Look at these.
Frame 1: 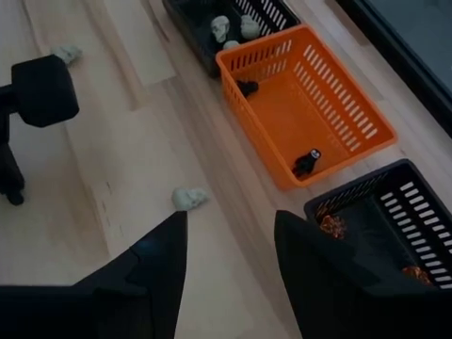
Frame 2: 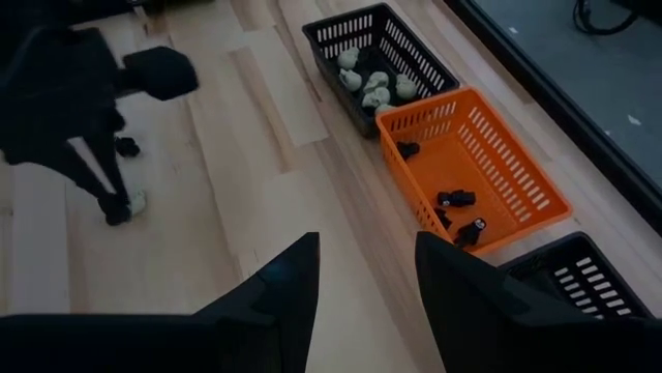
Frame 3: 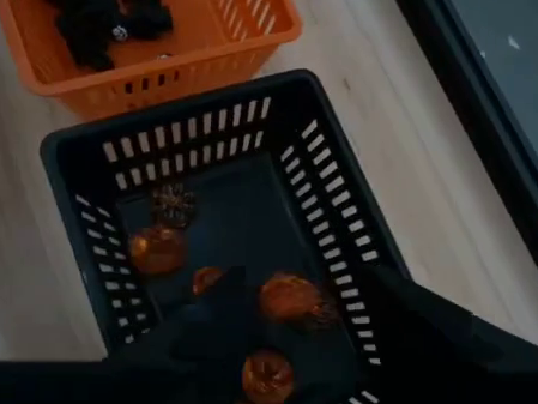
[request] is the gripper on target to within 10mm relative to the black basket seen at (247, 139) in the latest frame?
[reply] No
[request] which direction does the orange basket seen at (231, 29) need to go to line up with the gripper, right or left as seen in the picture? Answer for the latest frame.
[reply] Right
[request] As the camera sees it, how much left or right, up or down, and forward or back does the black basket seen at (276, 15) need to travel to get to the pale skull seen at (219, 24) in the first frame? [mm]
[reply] 64mm left; 3mm down; 17mm forward
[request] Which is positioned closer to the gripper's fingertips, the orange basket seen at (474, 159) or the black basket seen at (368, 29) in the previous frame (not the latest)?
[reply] The orange basket
